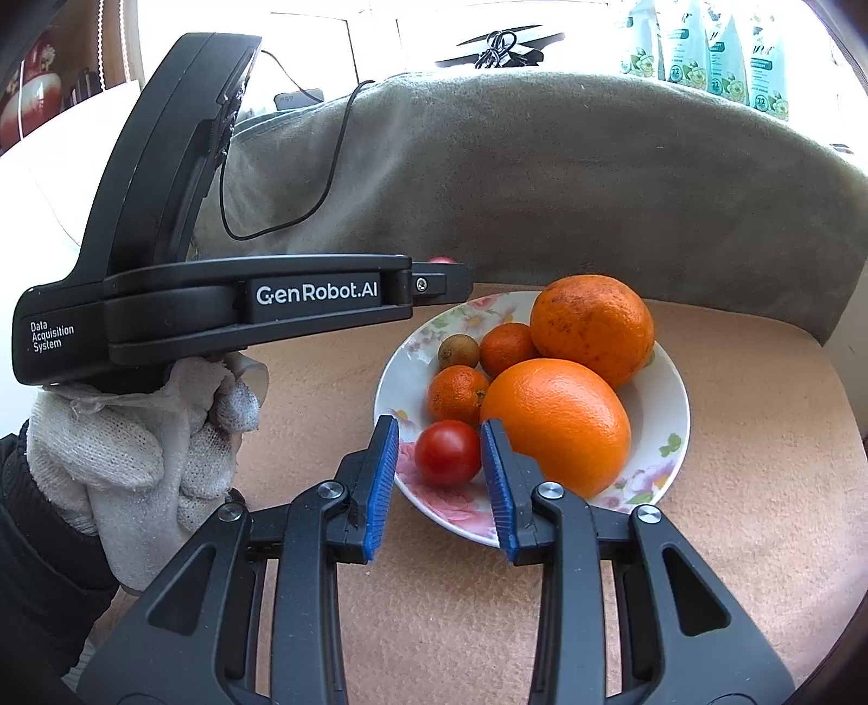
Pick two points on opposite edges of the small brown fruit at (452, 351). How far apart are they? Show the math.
Real size ≈ 2.5 cm
Edges: (438, 352), (479, 350)
Size in the image = √((479 - 438)² + (352 - 350)²) = 41 px
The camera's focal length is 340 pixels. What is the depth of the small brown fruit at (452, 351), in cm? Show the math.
Distance from the camera = focal length × real size / size in the image = 340 × 2.5 / 41 = 20.7 cm
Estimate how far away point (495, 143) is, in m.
0.19
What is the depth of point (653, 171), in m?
0.17
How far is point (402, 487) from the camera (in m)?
0.14
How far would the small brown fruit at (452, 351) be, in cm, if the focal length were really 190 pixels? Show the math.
Distance from the camera = focal length × real size / size in the image = 190 × 2.5 / 41 = 11.6 cm
